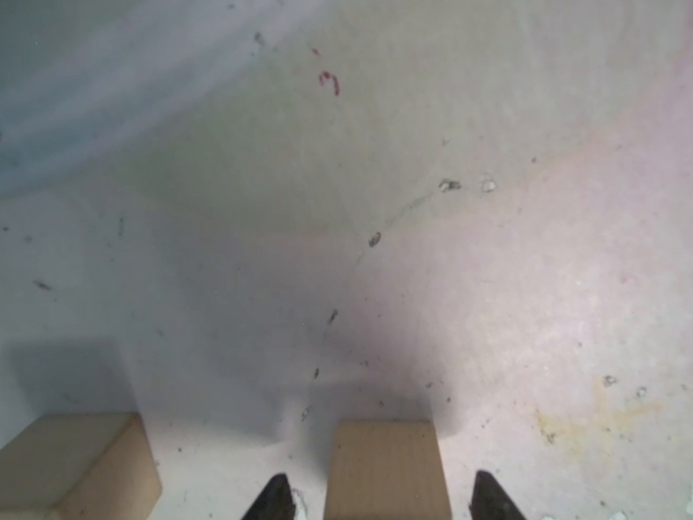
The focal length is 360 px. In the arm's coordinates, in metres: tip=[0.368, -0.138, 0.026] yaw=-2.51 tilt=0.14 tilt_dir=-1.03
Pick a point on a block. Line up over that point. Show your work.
Block: pixel (50, 508)
Spot straight below the gripper: (380, 477)
Error right in the image: about -0.075 m
Error up in the image: about 0.006 m, ignoring height (the point only appears below the landing spot because of the viewpoint)
Image right, in the arm's axes = (cos(yaw), sin(yaw)) = (cos(-2.51), sin(-2.51)) = (-0.807, -0.590)
Image up, in the arm's axes = (-sin(yaw), cos(yaw)) = (0.590, -0.807)
Move = error right * image right + error up * image up = -0.075 * (-0.807, -0.590) + 0.006 * (0.590, -0.807) = (0.064, 0.039) m
Goal = tip + move = (0.368, -0.138) + (0.064, 0.039) = (0.432, -0.099) m
Length of the move = sqrt(0.064^2 + 0.039^2) = 0.075 m
Lined up to begin with (within 0.02 m)? 0.075 >= 0.02, so no
